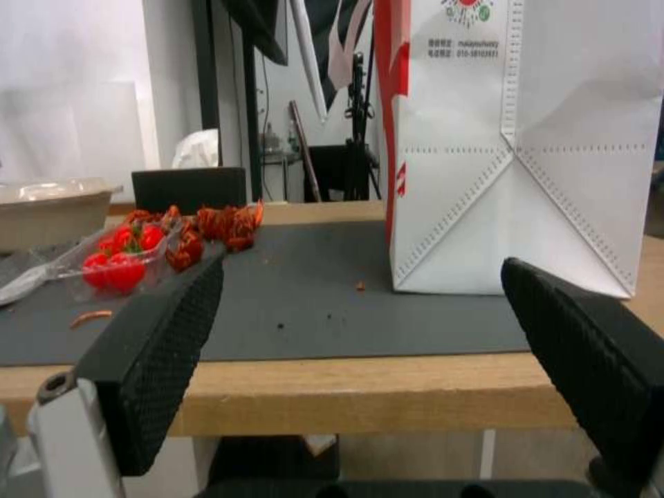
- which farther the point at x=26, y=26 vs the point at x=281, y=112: The point at x=281, y=112.
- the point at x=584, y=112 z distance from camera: 26.1cm.
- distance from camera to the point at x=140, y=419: 7.0cm.
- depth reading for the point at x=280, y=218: 68.2cm.
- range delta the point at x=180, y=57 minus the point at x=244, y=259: 50.0cm.
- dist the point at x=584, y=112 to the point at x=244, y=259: 36.6cm.
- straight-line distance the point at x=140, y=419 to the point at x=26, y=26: 106.7cm.
